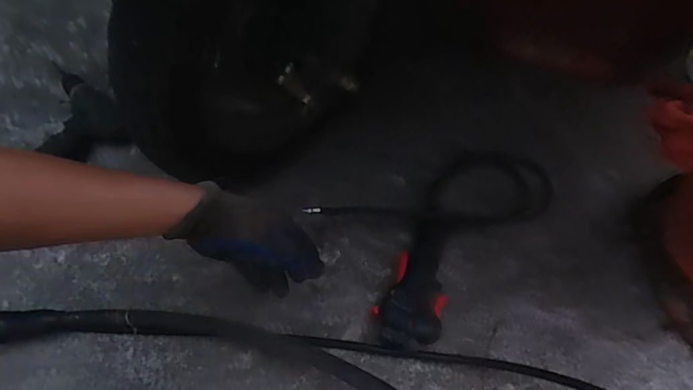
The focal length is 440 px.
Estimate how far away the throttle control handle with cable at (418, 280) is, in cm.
64.8
